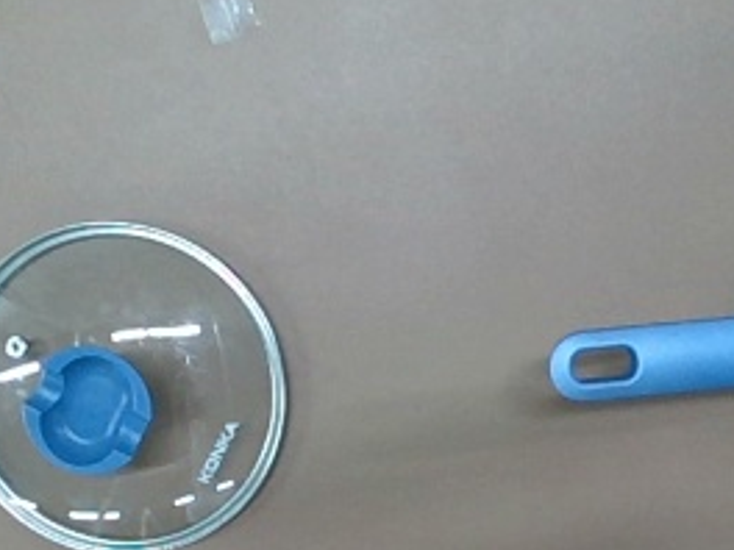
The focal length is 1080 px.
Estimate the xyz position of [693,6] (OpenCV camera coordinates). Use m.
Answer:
(0.156, -0.126, 0.528)

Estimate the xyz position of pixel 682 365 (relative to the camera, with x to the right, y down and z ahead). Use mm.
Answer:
(131, 38, 442)

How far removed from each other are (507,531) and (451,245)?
151mm

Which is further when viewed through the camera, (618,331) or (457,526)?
(457,526)

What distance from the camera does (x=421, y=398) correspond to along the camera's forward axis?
54.7 cm

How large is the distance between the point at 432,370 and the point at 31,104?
0.771 ft

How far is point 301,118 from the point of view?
0.541 meters

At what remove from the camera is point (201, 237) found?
1.799ft

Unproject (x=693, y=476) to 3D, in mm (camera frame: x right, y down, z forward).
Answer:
(169, 104, 541)

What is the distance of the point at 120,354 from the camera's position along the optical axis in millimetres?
554

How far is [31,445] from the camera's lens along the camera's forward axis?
559 mm

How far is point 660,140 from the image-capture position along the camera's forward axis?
53.2 cm

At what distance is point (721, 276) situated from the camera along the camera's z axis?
0.534m

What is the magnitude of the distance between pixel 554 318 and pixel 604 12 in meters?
0.147

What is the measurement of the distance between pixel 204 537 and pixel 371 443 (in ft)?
0.332

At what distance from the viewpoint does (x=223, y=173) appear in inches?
21.48

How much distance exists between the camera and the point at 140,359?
1.816ft

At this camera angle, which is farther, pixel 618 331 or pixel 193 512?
pixel 193 512

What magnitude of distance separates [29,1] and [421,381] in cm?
26.3

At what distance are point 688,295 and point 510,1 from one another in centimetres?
16.7
